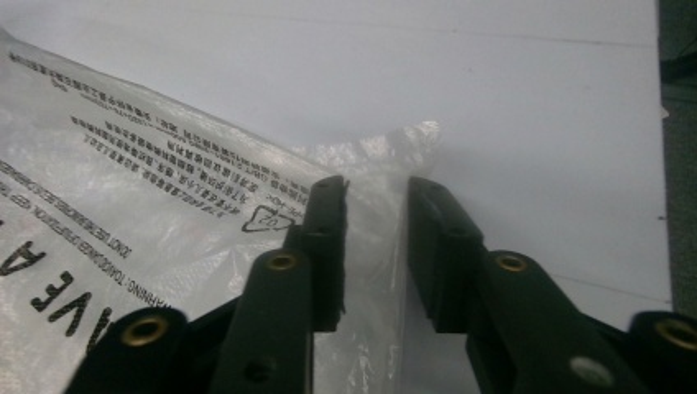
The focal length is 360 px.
Checking: how far is the spot at (281, 186) from my camera right now?
Approximately 0.135 m

Which is farther from the spot the photo was taken from, the spot at (403, 74) or the spot at (142, 23)?
The spot at (142, 23)

distance from camera to the spot at (132, 335)?
Approximately 0.057 m

Is it more than 0.2 m from the camera to the spot at (158, 146)? (yes/no)
No

Please compute the straight-line distance between the spot at (38, 73) and the spot at (158, 146).
Approximately 0.088 m

depth of the spot at (597, 186)
Approximately 0.113 m

